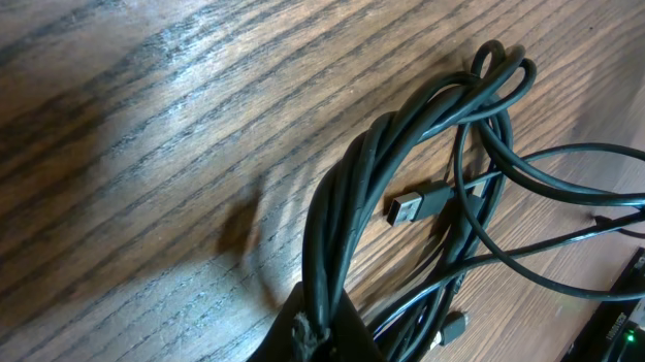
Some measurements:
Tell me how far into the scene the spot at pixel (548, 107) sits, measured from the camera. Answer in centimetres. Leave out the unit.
19.7
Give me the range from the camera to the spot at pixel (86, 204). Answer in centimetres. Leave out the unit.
7.9
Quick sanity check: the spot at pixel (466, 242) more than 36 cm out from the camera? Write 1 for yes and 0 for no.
0
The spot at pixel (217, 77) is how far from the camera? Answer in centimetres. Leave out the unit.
8.7
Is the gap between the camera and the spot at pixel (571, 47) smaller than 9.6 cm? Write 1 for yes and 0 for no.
0
